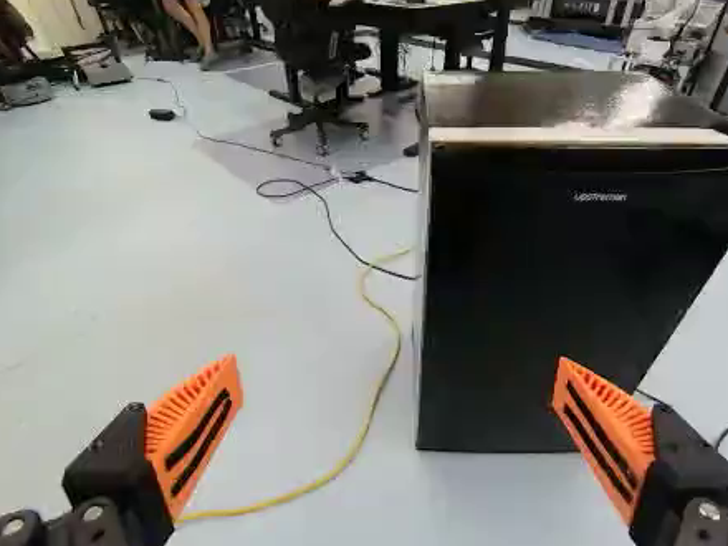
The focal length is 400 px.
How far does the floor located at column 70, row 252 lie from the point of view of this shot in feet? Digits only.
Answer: 5.9
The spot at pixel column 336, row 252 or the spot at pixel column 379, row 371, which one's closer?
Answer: spot at pixel column 379, row 371
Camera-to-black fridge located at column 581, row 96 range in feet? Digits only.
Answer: 2.2
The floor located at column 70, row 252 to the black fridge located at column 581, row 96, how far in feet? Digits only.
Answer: 6.5
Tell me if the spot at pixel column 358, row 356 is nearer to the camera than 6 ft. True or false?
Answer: True.
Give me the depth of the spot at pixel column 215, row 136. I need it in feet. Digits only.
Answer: 9.2
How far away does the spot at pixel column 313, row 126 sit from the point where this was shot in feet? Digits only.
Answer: 9.4
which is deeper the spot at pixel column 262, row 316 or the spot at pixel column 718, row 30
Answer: spot at pixel column 718, row 30
